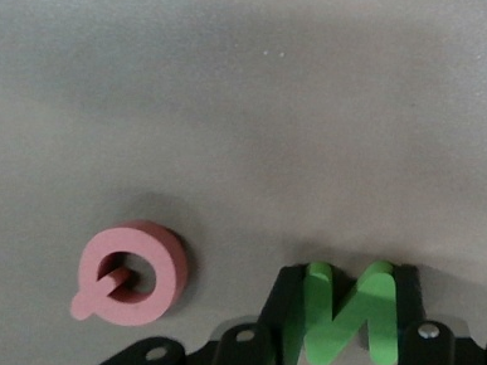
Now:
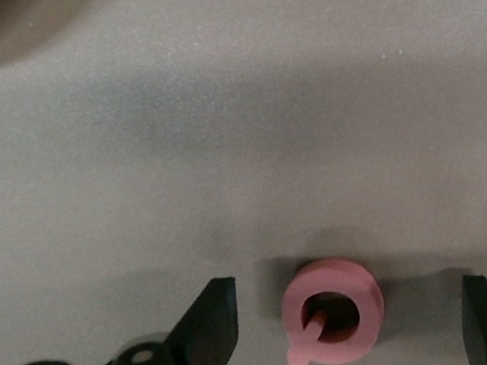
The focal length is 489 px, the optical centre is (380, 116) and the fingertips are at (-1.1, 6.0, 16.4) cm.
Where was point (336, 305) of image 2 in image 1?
[138, 267]
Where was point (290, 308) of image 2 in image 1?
[90, 257]
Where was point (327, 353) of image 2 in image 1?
[114, 310]
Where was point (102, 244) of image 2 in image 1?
out of view
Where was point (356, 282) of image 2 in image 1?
[162, 251]
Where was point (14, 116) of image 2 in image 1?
out of view
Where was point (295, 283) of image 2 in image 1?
[102, 235]
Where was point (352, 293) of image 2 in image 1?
[155, 260]
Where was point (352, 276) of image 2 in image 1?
[160, 243]
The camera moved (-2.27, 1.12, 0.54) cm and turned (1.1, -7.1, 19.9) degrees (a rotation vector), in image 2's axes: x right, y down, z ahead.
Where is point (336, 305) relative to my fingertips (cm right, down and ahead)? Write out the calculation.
In image 1: (138, 267)
Lens distortion: small
Corrected for the turn = (138, 267) rotated by (-1.1, 7.1, -19.9) degrees = (270, 331)
Shift in x = 270 − 336 = -66 px
Pixels from centre = 270 − 380 = -110 px
Depth = (focal length × move right − pixels from centre × move ahead) / shift = (489 × (-2.27) − (-110) × 0.54) / (-66) = (-1110.03 − (-59.4)) / (-66) = -1050.63 / (-66) = 15.9 cm
Right of the camera = (x − centre x) × depth / focal length = (336 − 380) × 15.9 / 489 = -1.4 cm
Down from the camera = (y − centre y) × depth / focal length = (305 − 116) × 15.9 / 489 = 6.1 cm
From the fingertips = (right, down, depth) − fingertips = (-1.4, 6.1, 15.9) − (-1.1, 6.0, 16.4) = (-0.3, 0.1, -0.5) cm
Is that point where the fingertips would close? yes
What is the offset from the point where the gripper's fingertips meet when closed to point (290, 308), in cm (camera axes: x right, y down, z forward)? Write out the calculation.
In image 1: (90, 257)
Lens distortion: small
Corrected for the turn = (90, 257) rotated by (-1.1, 7.1, -19.9) degrees = (226, 335)
Shift in x = 226 − 290 = -64 px
Pixels from centre = 226 − 380 = -154 px
Depth = (focal length × move right − pixels from centre × move ahead) / shift = (489 × (-2.27) − (-154) × 0.54) / (-64) = (-1110.03 − (-83.16)) / (-64) = -1026.87 / (-64) = 16.0 cm
Right of the camera = (x − centre x) × depth / focal length = (290 − 380) × 16.0 / 489 = -2.9 cm
Down from the camera = (y − centre y) × depth / focal length = (308 − 116) × 16.0 / 489 = 6.3 cm
From the fingertips = (right, down, depth) − fingertips = (-2.9, 6.3, 16.0) − (-1.1, 6.0, 16.4) = (-1.8, 0.3, -0.4) cm
Is that point where the fingertips would close? yes
